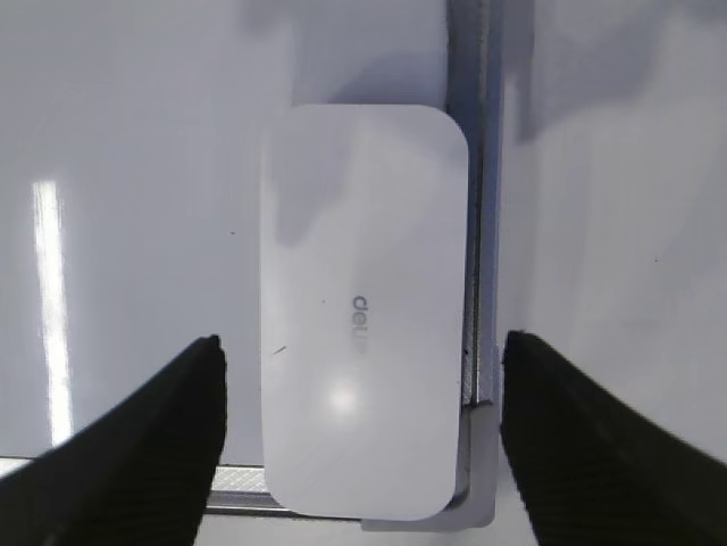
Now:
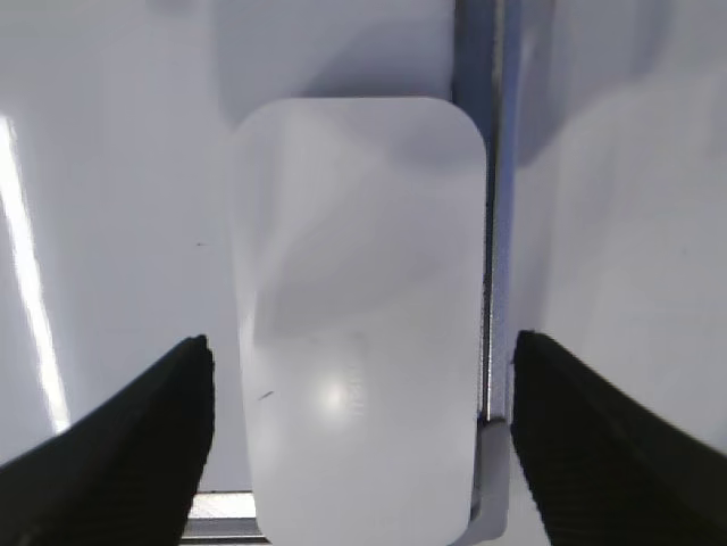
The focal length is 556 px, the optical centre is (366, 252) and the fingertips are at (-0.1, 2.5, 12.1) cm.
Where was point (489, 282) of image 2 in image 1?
[477, 276]
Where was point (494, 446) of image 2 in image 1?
[483, 428]
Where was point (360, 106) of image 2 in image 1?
[367, 111]
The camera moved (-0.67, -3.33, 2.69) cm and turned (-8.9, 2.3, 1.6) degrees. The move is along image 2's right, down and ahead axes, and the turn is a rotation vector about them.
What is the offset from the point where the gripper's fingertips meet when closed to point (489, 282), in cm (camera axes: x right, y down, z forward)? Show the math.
Same point in image 1: (477, 276)
Lens distortion: small
Without the rotation = (477, 276) rotated by (8.9, -2.3, -1.6) degrees = (454, 187)
Shift in y = 187 − 282 = -95 px
Pixels from centre = 187 − 252 = -65 px
Depth = (focal length × move down − pixels from centre × move ahead) ÷ shift = (556 × (-3.33) − (-65) × 2.69) ÷ (-95) = (-1851.48 − (-174.85)) ÷ (-95) = -1676.63 ÷ (-95) = 17.6 cm
Right of the camera = (x − centre x) × depth ÷ focal length = (489 − 366) × 17.6 ÷ 556 = 3.9 cm
Down from the camera = (y − centre y) × depth ÷ focal length = (282 − 252) × 17.6 ÷ 556 = 0.9 cm
Offset = (right, down, depth) − fingertips = (3.9, 0.9, 17.6) − (-0.1, 2.5, 12.1) = (4.0, -1.6, 5.5) cm
Between the fingers? no
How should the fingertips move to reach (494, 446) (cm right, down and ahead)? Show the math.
Same point in image 1: (483, 428)
Lens distortion: small
Without the rotation = (483, 428) rotated by (8.9, -2.3, -1.6) degrees = (460, 333)
Shift in y = 333 − 446 = -113 px
Pixels from centre = 333 − 252 = 81 px
Depth = (focal length × move down − pixels from centre × move ahead) ÷ shift = (556 × (-3.33) − 81 × 2.69) ÷ (-113) = (-1851.48 − 217.89) ÷ (-113) = -2069.37 ÷ (-113) = 18.3 cm
Right of the camera = (x − centre x) × depth ÷ focal length = (494 − 366) × 18.3 ÷ 556 = 4.2 cm
Down from the camera = (y − centre y) × depth ÷ focal length = (446 − 252) × 18.3 ÷ 556 = 6.4 cm
Offset = (right, down, depth) − fingertips = (4.2, 6.4, 18.3) − (-0.1, 2.5, 12.1) = (4.3, 3.9, 6.2) cm
Between the fingers? no
